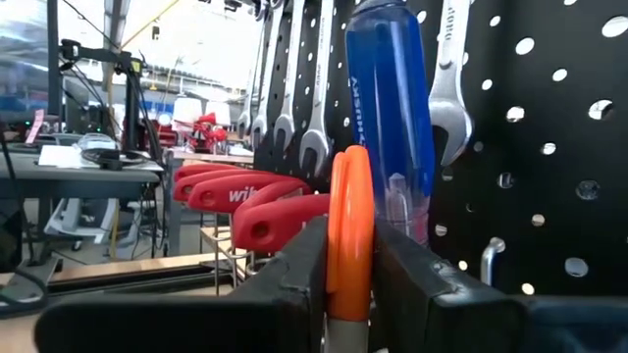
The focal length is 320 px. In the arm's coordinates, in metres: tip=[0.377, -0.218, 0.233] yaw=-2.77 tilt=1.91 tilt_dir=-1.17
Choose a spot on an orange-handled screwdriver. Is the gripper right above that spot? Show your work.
Orange-handled screwdriver: at (351, 207)
Going straight down, the gripper lands at: (349, 232)
Error right in the picture: about -0.002 m
Error up in the picture: about -0.018 m (measured in the arm's xy plane; from this camera angle, the point appears above the landing spot)
Picture right, in the arm's axes = (cos(yaw), sin(yaw)) = (cos(-2.77), sin(-2.77)) = (-0.932, -0.363)
Picture up, in the arm's axes = (-sin(yaw), cos(yaw)) = (0.363, -0.932)
Move = error right * picture right + error up * picture up = -0.002 * (-0.932, -0.363) + (-0.018) * (0.363, -0.932) = (-0.005, 0.018) m
Goal = tip + move = (0.377, -0.218) + (-0.005, 0.018) = (0.372, -0.200) m
Distance to move = sqrt((-0.005)^2 + 0.018^2) = 0.019 m
Lined up (within 0.02 m)? 0.019 < 0.02, so yes
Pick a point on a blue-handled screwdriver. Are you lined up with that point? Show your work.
Blue-handled screwdriver: at (393, 109)
Going straight down, the gripper lands at: (349, 232)
Error right in the picture: about 0.012 m
Error up in the picture: about 0.000 m
Picture right, in the arm's axes = (cos(yaw), sin(yaw)) = (cos(-2.77), sin(-2.77)) = (-0.932, -0.363)
Picture up, in the arm's axes = (-sin(yaw), cos(yaw)) = (0.363, -0.932)
Move = error right * picture right + error up * picture up = 0.012 * (-0.932, -0.363) + 0.000 * (0.363, -0.932) = (-0.011, -0.004) m
Goal = tip + move = (0.377, -0.218) + (-0.011, -0.004) = (0.366, -0.222) m
Distance to move = sqrt((-0.011)^2 + (-0.004)^2) = 0.012 m
Lined up (within 0.02 m)? 0.012 < 0.02, so yes
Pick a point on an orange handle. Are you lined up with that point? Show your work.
Orange handle: at (351, 246)
Going straight down, the gripper lands at: (349, 232)
Error right in the picture: about -0.001 m
Error up in the picture: about -0.020 m
Picture right, in the arm's axes = (cos(yaw), sin(yaw)) = (cos(-2.77), sin(-2.77)) = (-0.932, -0.363)
Picture up, in the arm's axes = (-sin(yaw), cos(yaw)) = (0.363, -0.932)
Move = error right * picture right + error up * picture up = -0.001 * (-0.932, -0.363) + (-0.020) * (0.363, -0.932) = (-0.006, 0.019) m
Goal = tip + move = (0.377, -0.218) + (-0.006, 0.019) = (0.371, -0.199) m
Distance to move = sqrt((-0.006)^2 + 0.019^2) = 0.01992 m
Lined up (within 0.02 m)? 0.01992 < 0.02, so yes
